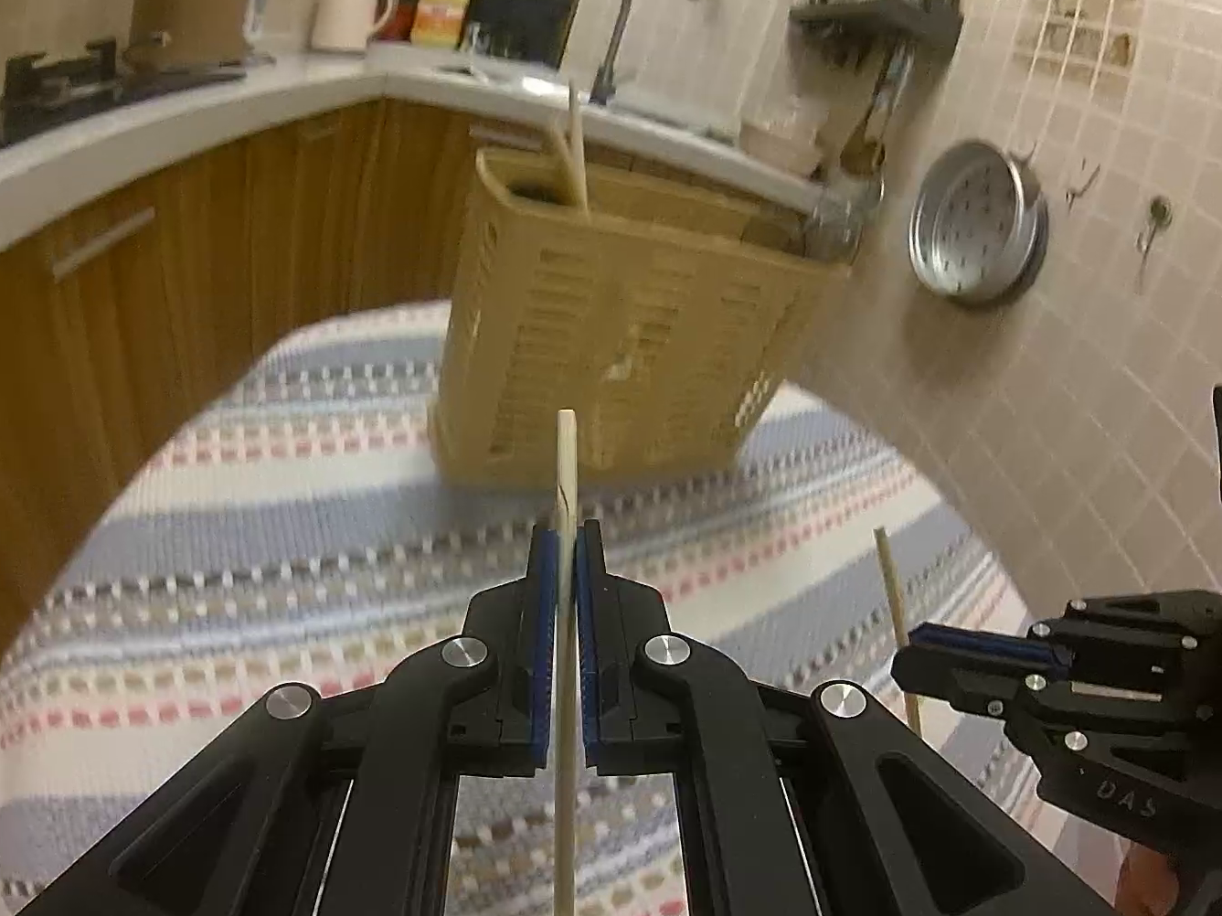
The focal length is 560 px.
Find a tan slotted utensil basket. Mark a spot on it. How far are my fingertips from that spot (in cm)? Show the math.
Where the fingertips would meet: at (570, 552), depth: about 13.1 cm
Tan slotted utensil basket: at (638, 315), depth: about 23.2 cm
Ahead = object depth - fingertip depth = 23.2 - 13.1 = 10.1 cm
Right of the fingertips: about 2.8 cm
Down from the fingertips: about -7.2 cm
Straight-line distance = sqrt(ahead^2 + right^2 + down^2) = sqrt(10.1^2 + 2.8^2 + (-7.2)^2) = 12.7 cm
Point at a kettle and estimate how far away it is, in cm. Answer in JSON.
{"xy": [348, 18], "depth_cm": 109.9}
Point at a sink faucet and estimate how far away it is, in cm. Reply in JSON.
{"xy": [602, 92], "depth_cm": 129.7}
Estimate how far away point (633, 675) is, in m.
0.076
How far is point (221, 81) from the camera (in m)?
0.530
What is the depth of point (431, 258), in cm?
114.5
